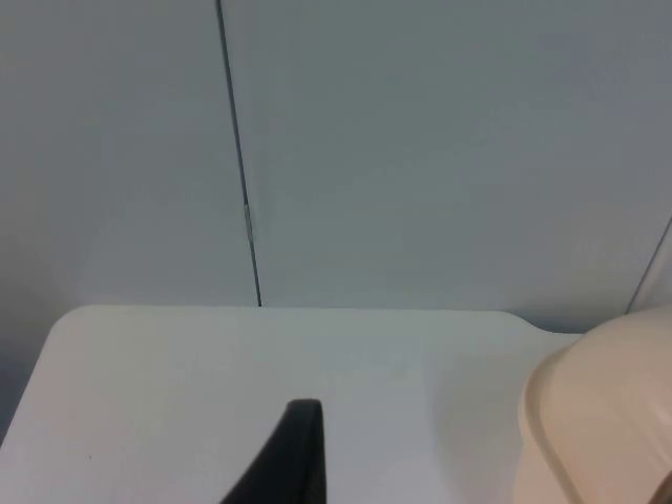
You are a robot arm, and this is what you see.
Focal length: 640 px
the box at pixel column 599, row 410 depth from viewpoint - 411 mm.
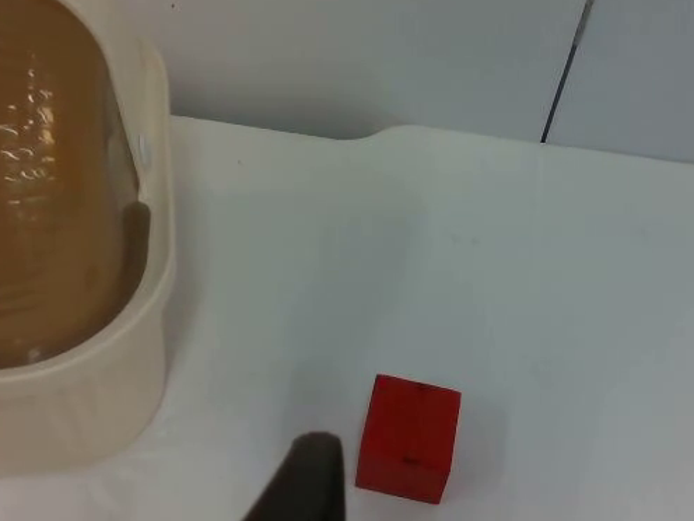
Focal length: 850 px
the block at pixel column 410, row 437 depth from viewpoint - 462 mm.
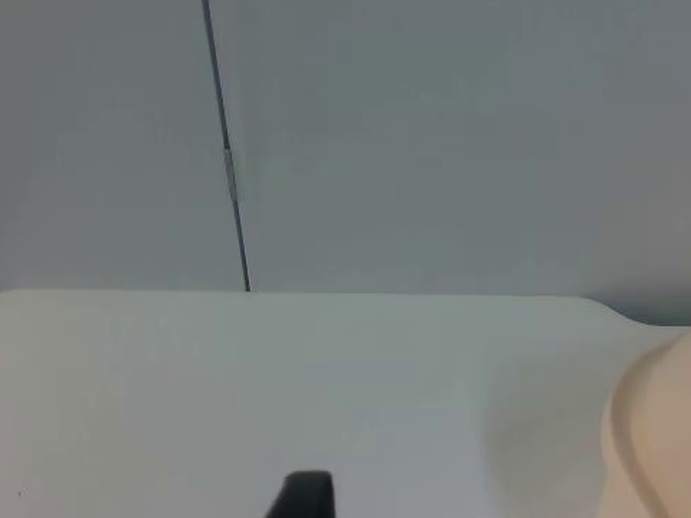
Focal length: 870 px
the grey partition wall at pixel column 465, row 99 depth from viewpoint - 561 mm.
